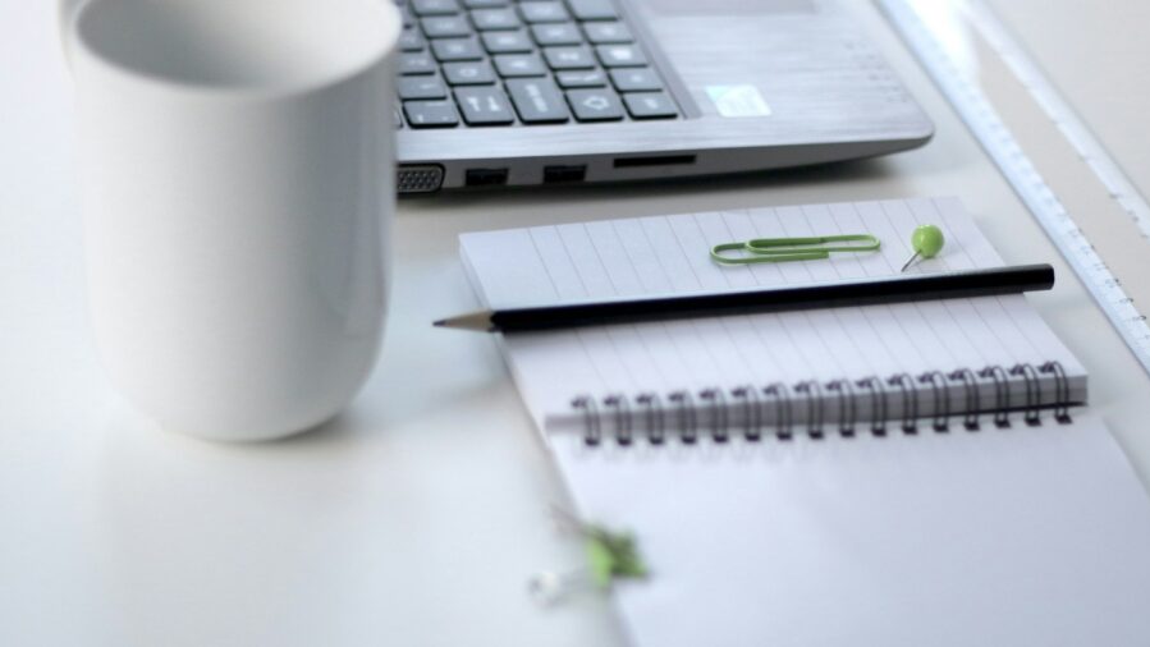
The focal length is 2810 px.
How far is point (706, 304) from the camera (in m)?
0.750
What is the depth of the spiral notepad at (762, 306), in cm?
74.3
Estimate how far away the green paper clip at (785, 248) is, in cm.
78.4
